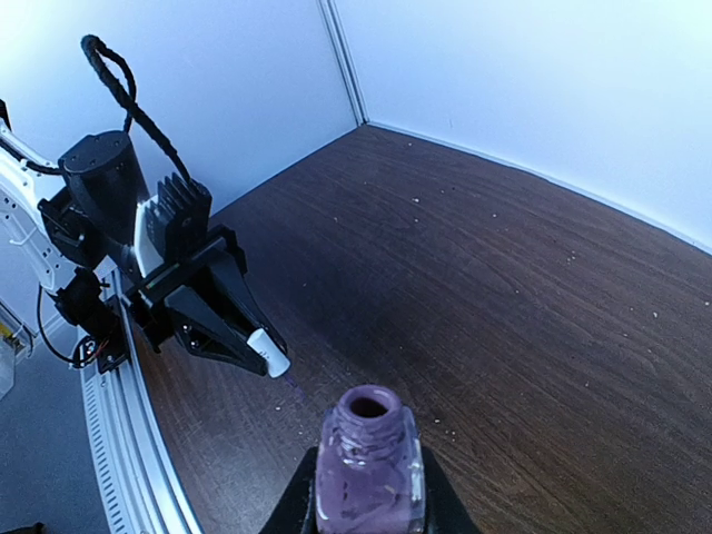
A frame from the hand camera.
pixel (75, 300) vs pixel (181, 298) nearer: pixel (181, 298)
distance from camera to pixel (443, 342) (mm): 421
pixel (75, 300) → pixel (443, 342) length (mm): 559
